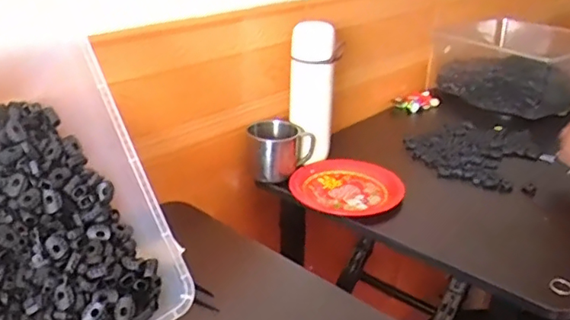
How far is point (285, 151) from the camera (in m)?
0.86
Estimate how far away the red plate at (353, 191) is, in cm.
88.1
